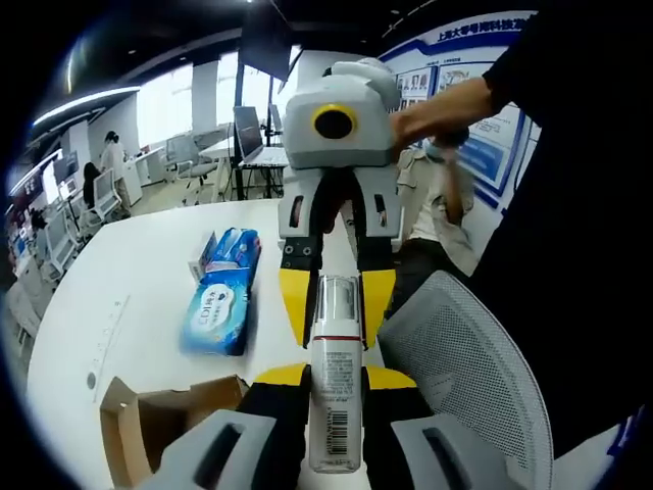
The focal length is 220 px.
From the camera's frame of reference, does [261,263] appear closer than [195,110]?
Yes

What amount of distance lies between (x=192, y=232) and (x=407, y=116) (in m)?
0.62

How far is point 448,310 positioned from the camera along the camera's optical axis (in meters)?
0.26

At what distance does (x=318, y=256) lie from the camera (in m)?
0.14

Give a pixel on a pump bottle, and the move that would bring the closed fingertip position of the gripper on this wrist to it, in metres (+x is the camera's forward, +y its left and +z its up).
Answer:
[335,378], offset (-0.028, -0.002, -0.005)

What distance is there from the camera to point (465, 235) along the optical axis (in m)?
0.96

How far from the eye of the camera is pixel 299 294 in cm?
12.4

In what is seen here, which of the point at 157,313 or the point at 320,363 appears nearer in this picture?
the point at 320,363

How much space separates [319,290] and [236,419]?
9.1cm

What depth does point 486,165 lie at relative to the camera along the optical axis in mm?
1156

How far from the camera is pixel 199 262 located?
0.37 m

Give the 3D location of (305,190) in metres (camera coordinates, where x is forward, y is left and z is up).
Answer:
(0.142, 0.021, 0.052)

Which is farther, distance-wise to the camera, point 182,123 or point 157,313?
point 182,123

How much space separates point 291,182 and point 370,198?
2.30 inches

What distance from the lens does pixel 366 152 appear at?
0.13 metres

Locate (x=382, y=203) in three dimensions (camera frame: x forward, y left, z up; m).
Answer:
(0.139, -0.031, 0.042)

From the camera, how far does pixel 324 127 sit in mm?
107

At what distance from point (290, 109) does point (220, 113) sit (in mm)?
4521
